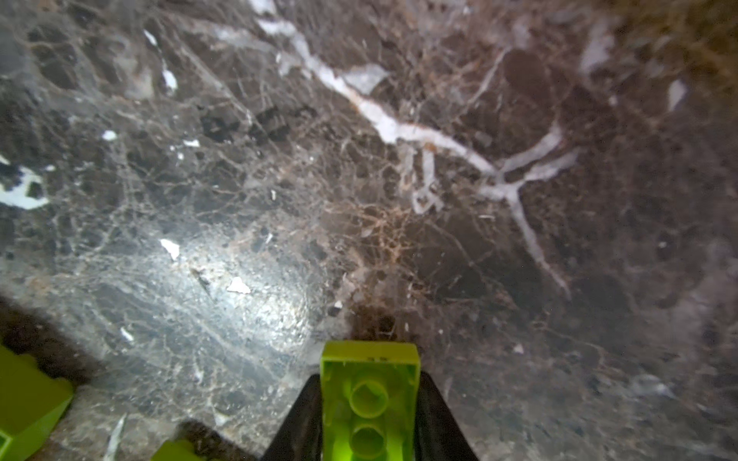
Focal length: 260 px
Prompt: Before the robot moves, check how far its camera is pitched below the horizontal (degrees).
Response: 81

